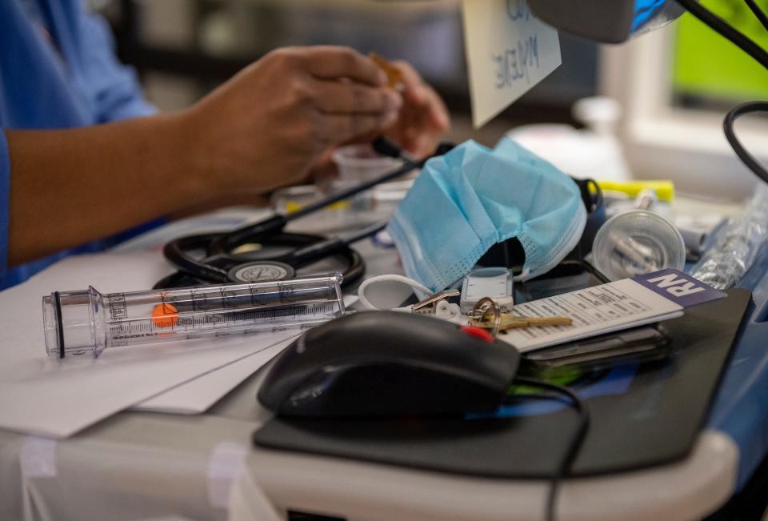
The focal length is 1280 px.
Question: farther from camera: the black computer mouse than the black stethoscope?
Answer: nope

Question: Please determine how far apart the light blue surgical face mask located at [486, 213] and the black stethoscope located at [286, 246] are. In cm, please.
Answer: 17.0 centimetres

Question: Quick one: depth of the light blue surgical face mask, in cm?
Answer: 68.4 centimetres

